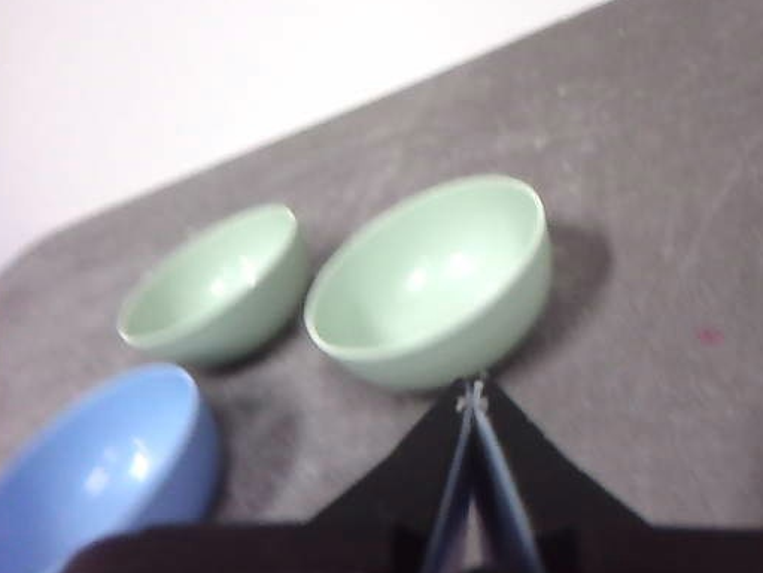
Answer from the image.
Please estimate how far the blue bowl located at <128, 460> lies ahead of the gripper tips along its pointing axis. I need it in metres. 0.213
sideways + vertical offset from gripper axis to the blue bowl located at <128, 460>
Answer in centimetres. left by 20.2; down by 17.8
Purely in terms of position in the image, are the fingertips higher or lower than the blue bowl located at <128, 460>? higher
